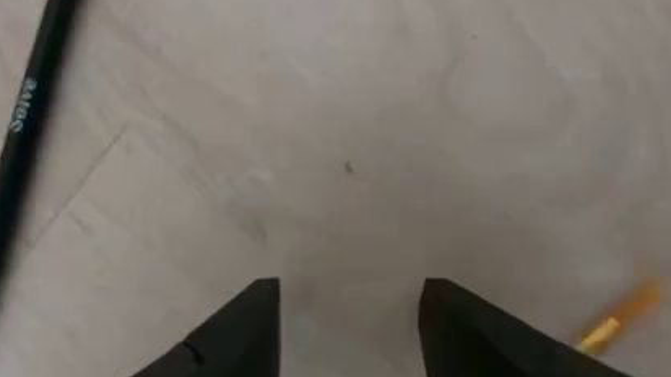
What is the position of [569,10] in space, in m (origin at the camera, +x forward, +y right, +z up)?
(0.106, 0.045, 0.034)

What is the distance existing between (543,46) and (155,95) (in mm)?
80

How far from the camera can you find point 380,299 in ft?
0.38

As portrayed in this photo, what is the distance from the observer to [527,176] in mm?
111

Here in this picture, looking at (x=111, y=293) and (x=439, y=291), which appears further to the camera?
(x=111, y=293)

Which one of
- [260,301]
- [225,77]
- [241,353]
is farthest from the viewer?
[225,77]

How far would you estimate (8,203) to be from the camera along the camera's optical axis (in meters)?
0.12

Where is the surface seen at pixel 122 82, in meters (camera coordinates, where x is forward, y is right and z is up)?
(0.113, -0.046, 0.023)

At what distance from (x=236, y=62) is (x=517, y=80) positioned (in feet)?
0.19

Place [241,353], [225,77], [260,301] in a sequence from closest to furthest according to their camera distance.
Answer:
[241,353], [260,301], [225,77]

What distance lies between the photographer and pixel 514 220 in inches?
4.40

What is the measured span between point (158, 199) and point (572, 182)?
0.09 metres

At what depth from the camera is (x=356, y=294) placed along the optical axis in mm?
116

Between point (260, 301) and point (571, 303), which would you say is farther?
point (571, 303)

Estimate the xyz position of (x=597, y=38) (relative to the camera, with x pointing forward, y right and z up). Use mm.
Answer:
(107, 50, 29)

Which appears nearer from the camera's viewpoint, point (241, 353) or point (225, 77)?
point (241, 353)

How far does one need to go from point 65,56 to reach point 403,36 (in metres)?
0.07

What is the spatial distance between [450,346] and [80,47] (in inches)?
3.82

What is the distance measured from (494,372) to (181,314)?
7.3 centimetres

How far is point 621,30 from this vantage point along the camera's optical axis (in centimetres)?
10.6

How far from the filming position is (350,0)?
4.26 inches

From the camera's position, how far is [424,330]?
4.06 inches

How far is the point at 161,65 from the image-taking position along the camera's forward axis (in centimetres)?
11.2
